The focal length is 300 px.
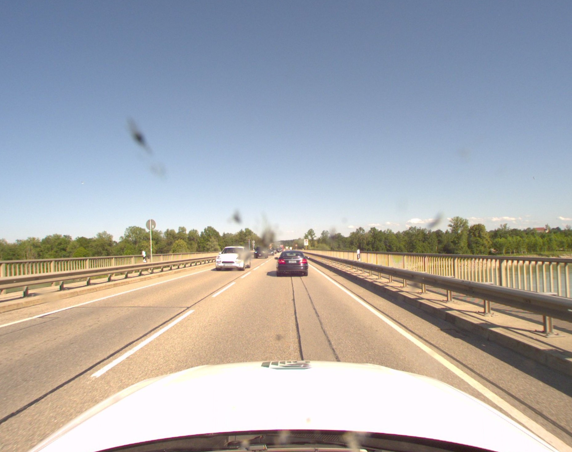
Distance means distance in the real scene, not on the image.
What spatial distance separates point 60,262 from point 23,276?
64.1 inches

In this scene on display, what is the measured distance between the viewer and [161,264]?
1658 centimetres

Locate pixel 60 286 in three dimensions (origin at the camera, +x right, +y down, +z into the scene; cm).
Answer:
(-831, 219, 1073)

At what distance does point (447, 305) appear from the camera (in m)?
6.48

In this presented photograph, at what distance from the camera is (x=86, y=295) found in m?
9.38

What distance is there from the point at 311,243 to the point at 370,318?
70.7 meters

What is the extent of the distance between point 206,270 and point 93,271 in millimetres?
9783

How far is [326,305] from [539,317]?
412cm

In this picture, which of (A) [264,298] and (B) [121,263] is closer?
(A) [264,298]

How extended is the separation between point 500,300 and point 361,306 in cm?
304

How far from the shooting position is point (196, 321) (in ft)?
19.8

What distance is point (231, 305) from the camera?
300 inches

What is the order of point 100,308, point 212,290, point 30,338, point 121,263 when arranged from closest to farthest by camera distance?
point 30,338, point 100,308, point 212,290, point 121,263

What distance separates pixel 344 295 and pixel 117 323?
615cm

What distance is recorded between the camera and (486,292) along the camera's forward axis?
5241mm

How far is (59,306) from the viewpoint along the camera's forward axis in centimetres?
763

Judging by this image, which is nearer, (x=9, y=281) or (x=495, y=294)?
(x=495, y=294)

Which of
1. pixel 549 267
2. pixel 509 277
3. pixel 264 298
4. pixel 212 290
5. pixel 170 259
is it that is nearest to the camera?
pixel 549 267

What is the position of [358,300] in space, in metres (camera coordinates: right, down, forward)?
(1.97, 2.04, 8.11)

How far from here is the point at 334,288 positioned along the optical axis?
10.5m

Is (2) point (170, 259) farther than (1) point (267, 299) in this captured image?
Yes

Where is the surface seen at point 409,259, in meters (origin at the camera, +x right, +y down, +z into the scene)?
(4.96, 1.35, 12.10)

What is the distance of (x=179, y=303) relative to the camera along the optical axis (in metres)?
8.08
